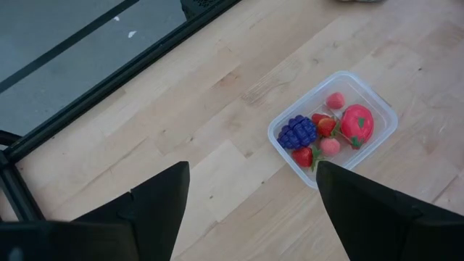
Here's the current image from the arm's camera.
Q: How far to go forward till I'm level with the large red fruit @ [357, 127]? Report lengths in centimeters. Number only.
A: 23.1
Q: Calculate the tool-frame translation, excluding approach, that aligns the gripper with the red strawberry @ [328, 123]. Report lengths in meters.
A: right: 0.131 / down: 0.052
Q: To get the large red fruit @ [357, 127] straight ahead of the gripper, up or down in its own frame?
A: down
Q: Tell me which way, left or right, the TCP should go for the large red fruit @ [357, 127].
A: right
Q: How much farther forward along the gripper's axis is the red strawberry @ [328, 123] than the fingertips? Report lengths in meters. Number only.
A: 0.241
